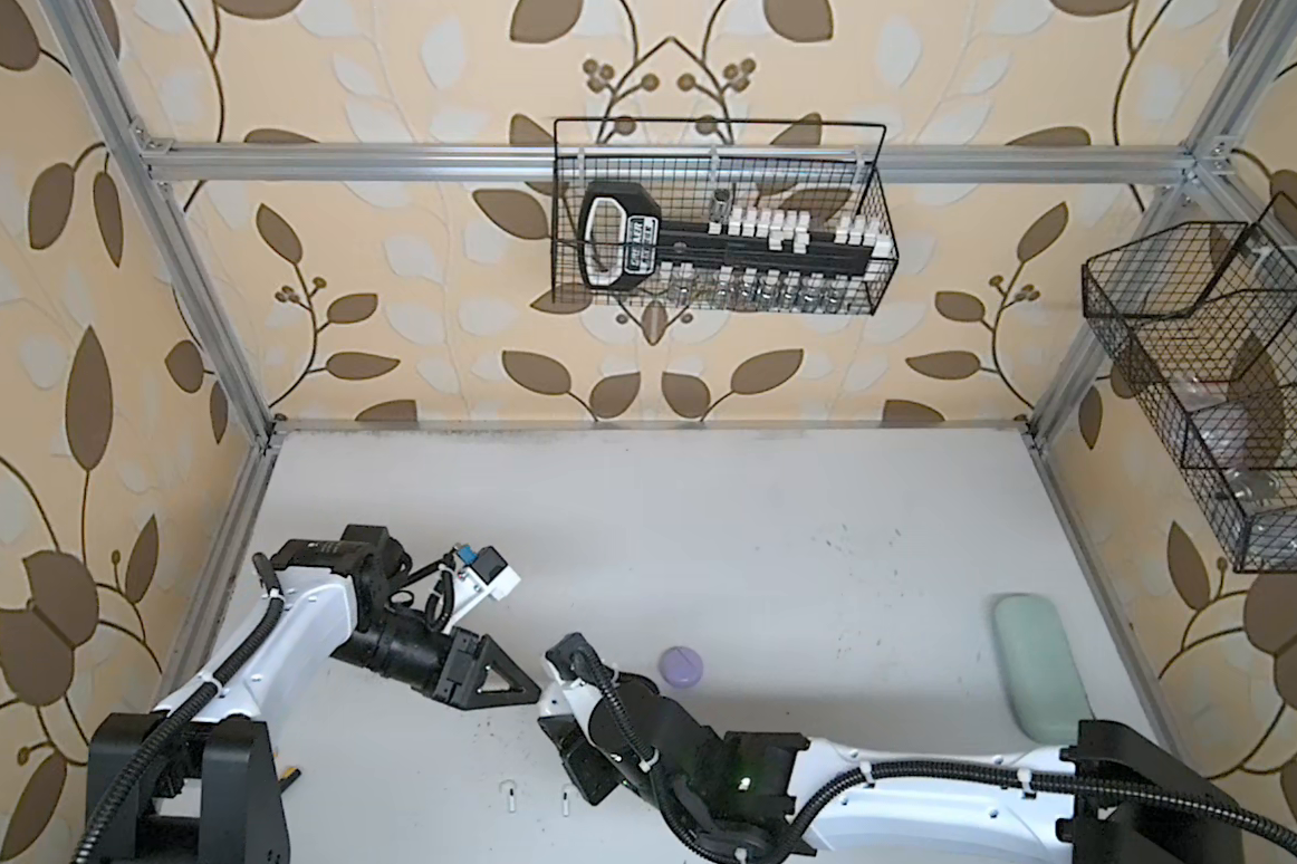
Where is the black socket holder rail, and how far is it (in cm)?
(624, 238), 84.5 cm
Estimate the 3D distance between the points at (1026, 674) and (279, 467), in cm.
101.8
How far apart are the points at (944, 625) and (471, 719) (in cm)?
58.1
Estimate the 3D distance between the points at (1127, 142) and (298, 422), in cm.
115.0
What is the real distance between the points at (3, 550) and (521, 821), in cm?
56.2
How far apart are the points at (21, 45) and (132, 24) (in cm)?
10.5
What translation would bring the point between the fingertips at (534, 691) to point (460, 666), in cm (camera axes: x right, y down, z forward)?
-5.8, -3.6, -6.9
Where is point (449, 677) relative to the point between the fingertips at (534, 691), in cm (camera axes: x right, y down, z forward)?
-6.7, -2.9, -7.5
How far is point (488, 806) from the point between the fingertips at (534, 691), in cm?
18.4
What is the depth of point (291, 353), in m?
1.167
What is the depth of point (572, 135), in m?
0.918
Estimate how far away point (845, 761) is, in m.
0.557
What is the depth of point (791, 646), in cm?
99.2
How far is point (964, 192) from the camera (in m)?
0.978
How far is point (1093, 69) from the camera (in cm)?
86.9
